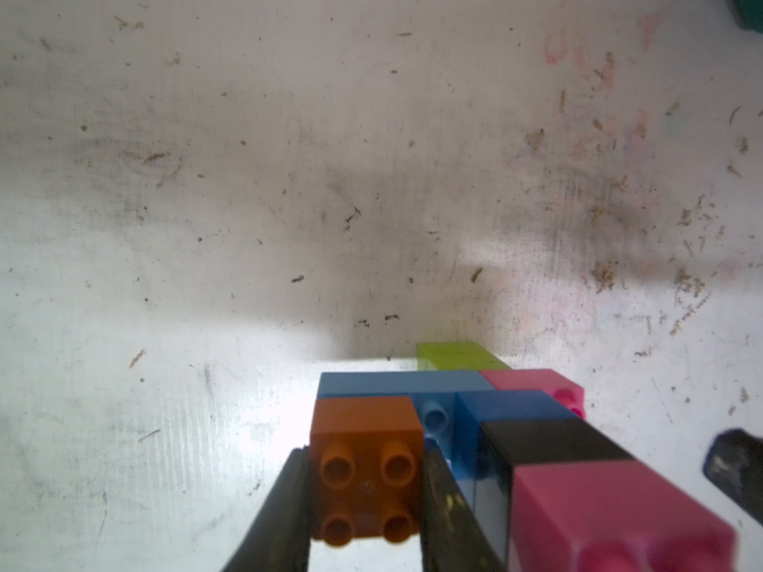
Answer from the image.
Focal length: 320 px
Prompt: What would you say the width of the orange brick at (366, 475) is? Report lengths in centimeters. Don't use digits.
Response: Three centimetres.

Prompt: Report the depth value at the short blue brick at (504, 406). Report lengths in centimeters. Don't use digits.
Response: Eleven centimetres.

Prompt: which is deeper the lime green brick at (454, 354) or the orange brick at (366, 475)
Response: The lime green brick.

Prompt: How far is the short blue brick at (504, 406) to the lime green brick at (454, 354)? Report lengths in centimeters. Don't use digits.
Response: Five centimetres.

